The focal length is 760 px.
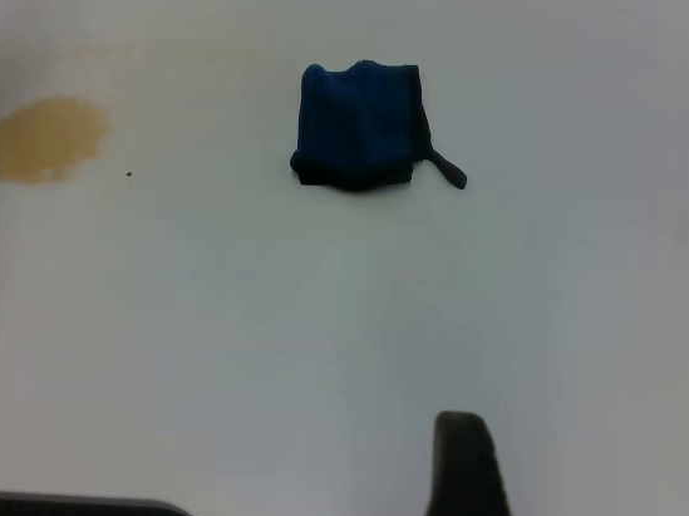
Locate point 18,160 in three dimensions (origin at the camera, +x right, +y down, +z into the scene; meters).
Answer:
(-0.256, -0.077, 0.599)

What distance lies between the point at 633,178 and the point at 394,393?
0.260 metres

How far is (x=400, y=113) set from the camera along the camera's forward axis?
60.2 cm

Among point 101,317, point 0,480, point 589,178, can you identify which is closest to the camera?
point 0,480

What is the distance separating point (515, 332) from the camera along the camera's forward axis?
522 mm

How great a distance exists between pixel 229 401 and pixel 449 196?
8.97 inches

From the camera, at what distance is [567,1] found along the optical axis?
2.314 ft

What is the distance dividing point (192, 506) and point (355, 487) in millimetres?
98

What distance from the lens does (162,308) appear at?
20.86 inches

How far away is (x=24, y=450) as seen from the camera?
47.5 cm

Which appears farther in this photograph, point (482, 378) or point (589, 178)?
point (589, 178)

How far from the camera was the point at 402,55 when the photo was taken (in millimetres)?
666

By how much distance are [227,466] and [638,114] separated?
427 millimetres

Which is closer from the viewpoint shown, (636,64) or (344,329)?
(344,329)

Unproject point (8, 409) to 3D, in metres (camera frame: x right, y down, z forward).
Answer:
(-0.215, 0.097, 0.489)

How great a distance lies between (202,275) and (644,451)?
0.312m

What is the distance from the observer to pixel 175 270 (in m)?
0.546

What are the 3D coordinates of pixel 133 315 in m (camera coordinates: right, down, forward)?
(-0.146, 0.040, 0.526)

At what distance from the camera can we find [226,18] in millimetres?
690

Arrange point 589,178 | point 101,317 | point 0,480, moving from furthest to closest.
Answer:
point 589,178
point 101,317
point 0,480

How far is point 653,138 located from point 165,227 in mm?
389

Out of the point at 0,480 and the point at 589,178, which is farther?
the point at 589,178

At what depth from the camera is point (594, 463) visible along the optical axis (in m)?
0.474
